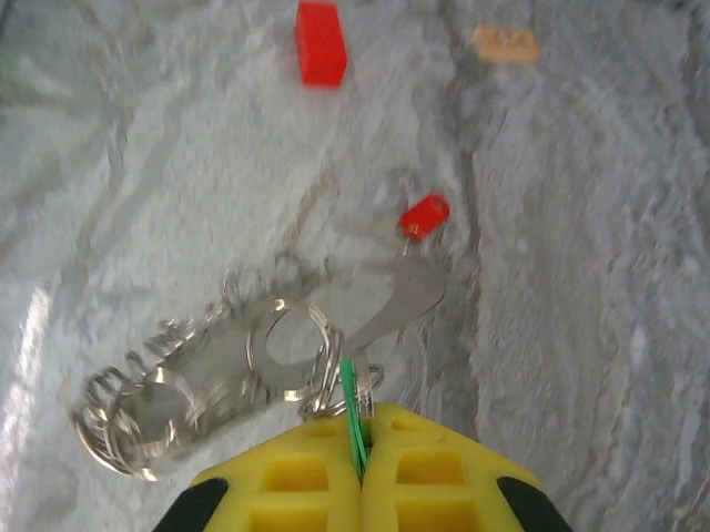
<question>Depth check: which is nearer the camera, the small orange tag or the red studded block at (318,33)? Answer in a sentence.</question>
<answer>The nearer one is the red studded block.</answer>
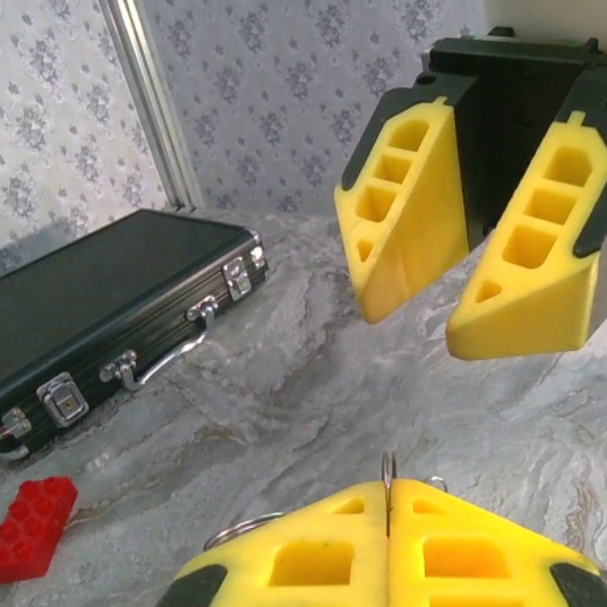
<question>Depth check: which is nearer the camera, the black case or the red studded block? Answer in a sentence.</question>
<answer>The nearer one is the red studded block.</answer>
